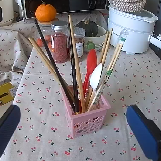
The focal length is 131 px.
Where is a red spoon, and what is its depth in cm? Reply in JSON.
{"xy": [90, 63], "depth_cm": 23.8}
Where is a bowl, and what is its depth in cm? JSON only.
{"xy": [100, 36], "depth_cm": 48.9}
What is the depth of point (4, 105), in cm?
67.1
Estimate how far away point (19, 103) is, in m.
0.334
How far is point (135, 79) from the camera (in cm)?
41.9
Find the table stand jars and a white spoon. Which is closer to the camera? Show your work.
Table stand jars: at (60, 42), depth ≈ 42.4 cm
White spoon: at (96, 75), depth ≈ 22.7 cm
Compare the depths: 22.7 < 42.4
Answer: white spoon
